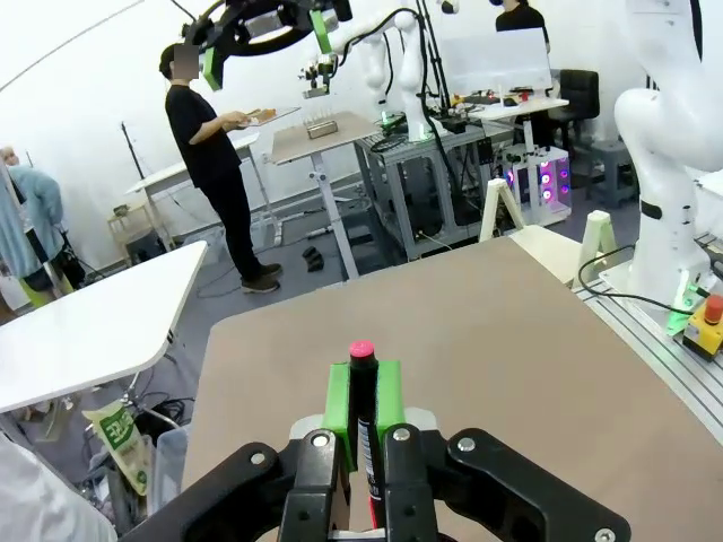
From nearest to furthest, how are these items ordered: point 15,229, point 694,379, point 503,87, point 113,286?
1. point 694,379
2. point 113,286
3. point 15,229
4. point 503,87

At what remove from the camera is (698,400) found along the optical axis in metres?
0.472

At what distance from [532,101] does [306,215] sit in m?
2.370

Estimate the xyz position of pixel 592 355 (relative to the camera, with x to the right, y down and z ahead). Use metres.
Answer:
(0.290, 0.098, 0.464)

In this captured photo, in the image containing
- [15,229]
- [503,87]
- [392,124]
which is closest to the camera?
[15,229]

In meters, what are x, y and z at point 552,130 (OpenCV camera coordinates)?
(1.562, -1.241, 3.022)

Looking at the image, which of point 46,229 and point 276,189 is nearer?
point 46,229

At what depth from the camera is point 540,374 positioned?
46.6cm

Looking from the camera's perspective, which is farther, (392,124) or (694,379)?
(392,124)

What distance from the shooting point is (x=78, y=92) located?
308.2cm

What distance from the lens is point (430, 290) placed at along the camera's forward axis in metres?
0.680

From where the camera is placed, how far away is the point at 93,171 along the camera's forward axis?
11.434ft

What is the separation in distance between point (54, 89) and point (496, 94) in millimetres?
4167

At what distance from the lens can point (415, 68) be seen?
2.113 m

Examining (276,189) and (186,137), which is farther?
(276,189)

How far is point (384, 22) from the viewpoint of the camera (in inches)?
72.56

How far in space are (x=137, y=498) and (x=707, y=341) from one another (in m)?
1.859

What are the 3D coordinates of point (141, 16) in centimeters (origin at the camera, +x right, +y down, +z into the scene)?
(-214.4, -251.2, 290.9)

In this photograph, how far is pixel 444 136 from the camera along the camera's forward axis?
2299 mm

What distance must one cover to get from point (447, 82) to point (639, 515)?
110.08 inches

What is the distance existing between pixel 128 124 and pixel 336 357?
13.029ft

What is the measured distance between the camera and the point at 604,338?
18.93 inches

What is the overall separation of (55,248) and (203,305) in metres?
1.217
